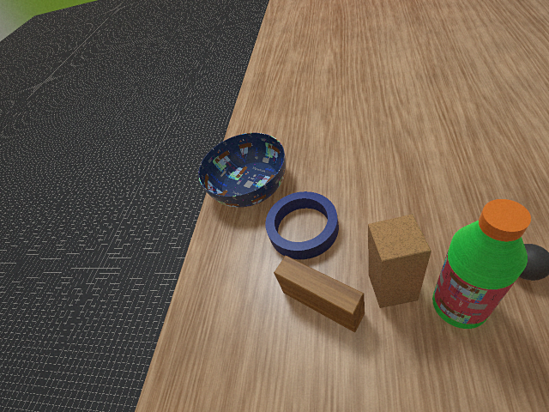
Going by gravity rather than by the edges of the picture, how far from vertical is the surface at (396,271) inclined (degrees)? 0
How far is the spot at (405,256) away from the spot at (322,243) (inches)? 6
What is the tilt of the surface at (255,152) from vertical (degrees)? 33
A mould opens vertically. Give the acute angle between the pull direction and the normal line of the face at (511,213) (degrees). 0
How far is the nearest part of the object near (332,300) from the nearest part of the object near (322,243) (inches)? 1
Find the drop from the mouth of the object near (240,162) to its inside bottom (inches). 2
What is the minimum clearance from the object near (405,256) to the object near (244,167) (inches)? 7
